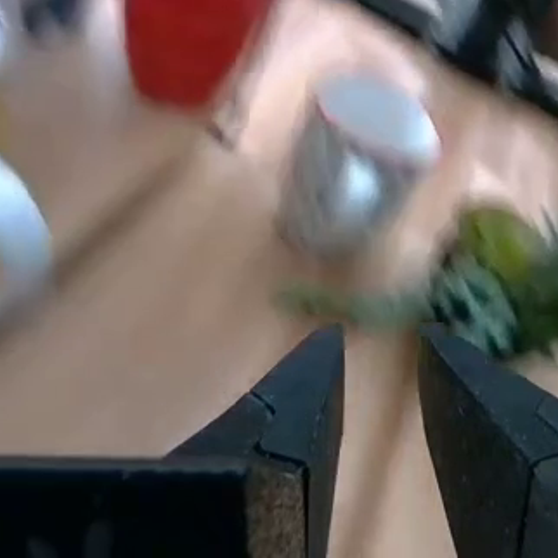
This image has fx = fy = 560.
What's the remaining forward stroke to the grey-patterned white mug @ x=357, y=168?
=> 213 millimeters more.
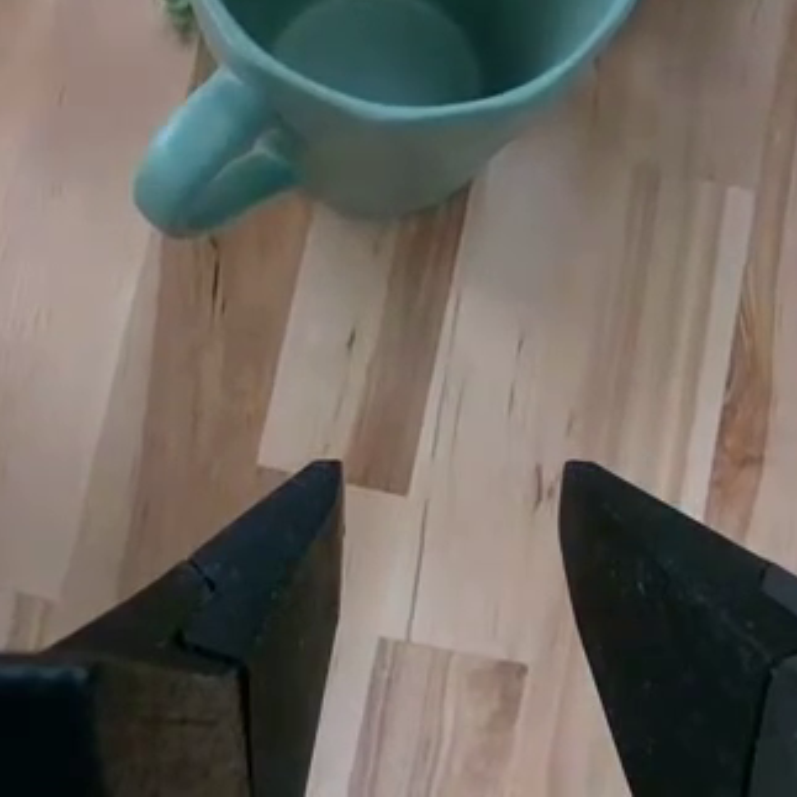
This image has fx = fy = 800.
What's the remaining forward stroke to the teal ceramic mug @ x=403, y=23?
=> 160 millimeters more.
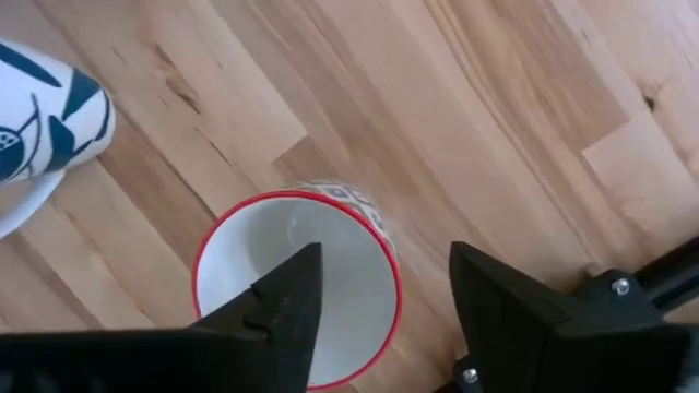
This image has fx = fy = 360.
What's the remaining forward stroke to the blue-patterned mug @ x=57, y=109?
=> 96 millimeters more.
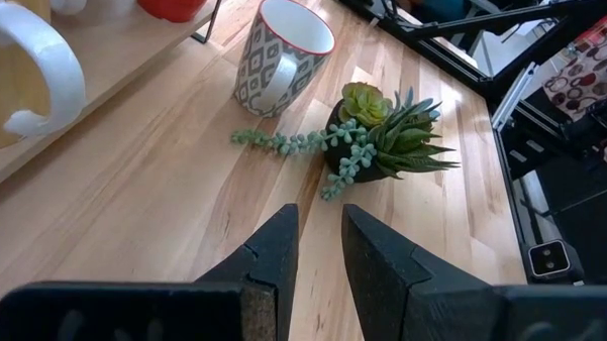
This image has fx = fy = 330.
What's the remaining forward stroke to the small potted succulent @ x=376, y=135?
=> 214 millimeters more.
